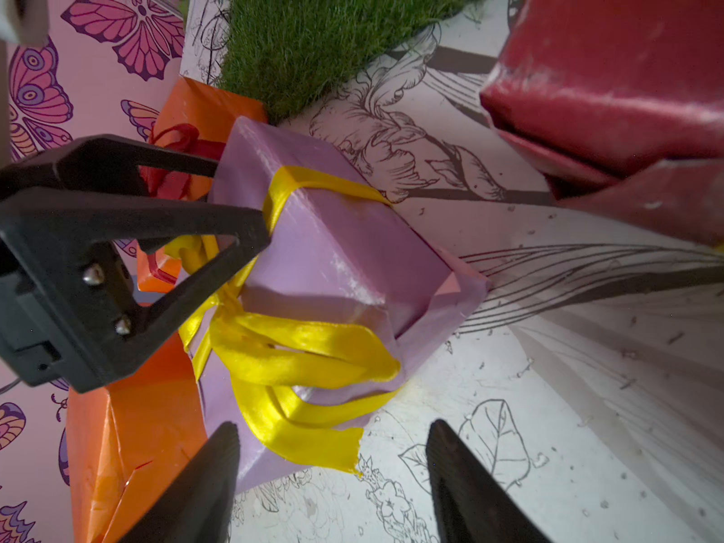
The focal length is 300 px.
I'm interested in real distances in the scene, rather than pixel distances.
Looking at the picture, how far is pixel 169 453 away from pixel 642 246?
0.974 ft

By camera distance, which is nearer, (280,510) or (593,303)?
(593,303)

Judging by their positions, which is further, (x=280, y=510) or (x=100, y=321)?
(x=280, y=510)

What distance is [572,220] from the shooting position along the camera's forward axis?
133 millimetres

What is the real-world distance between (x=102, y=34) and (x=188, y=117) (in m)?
0.459

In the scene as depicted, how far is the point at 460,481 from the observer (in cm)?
7.5

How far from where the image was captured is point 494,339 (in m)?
0.148

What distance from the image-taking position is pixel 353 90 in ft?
0.702

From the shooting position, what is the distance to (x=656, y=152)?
6.8cm

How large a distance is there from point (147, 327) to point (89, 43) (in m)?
0.605

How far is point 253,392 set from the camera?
0.359 feet

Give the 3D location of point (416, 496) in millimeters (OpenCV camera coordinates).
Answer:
(27, 109, 165)

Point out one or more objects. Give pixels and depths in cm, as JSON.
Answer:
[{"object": "lilac gift box", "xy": [340, 248], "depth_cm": 10.5}]

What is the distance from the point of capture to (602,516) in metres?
0.121

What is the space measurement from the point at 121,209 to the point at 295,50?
0.214m

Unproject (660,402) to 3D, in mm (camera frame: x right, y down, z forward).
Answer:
(100, 41, 115)

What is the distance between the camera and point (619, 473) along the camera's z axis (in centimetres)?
12.0

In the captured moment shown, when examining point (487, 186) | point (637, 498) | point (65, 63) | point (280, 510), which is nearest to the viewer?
point (637, 498)
